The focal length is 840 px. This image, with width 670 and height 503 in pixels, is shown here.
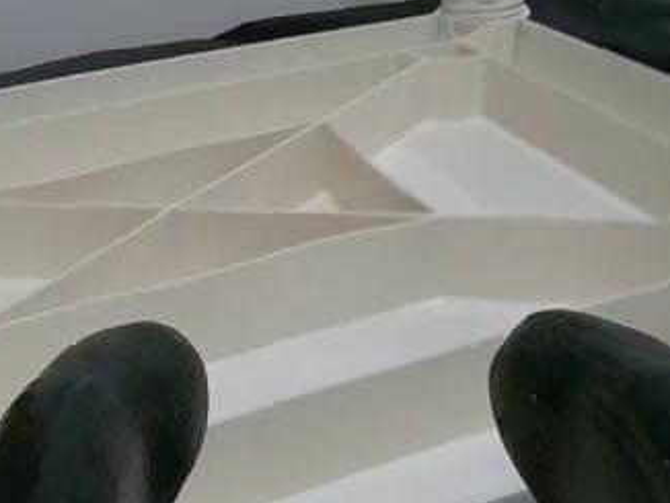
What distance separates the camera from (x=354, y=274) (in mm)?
244

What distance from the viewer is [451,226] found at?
0.826 feet

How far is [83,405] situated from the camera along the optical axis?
0.072 m

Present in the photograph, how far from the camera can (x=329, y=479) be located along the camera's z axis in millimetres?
175

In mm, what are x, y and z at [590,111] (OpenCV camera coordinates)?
(97, -53, 332)

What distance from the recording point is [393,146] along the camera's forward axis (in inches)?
14.62

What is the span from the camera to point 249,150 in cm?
32.2

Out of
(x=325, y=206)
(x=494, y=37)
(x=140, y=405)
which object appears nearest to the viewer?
(x=140, y=405)

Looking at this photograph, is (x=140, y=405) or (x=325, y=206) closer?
(x=140, y=405)

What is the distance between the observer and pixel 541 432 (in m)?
0.085

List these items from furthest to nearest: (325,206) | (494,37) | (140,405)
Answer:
(494,37) > (325,206) > (140,405)

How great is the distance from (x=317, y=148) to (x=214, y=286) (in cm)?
11.2

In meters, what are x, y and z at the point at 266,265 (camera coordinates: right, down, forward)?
(-0.019, 0.004, 0.231)

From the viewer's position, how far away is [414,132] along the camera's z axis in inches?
15.13

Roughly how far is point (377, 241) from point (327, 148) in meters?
0.084

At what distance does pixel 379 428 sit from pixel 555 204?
0.161 meters

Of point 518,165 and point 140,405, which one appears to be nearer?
point 140,405

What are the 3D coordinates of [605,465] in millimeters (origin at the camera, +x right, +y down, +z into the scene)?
(24, 19, 74)

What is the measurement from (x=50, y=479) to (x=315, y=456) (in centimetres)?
11.3

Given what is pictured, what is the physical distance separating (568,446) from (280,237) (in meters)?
0.189

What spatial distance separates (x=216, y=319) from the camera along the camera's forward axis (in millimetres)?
225
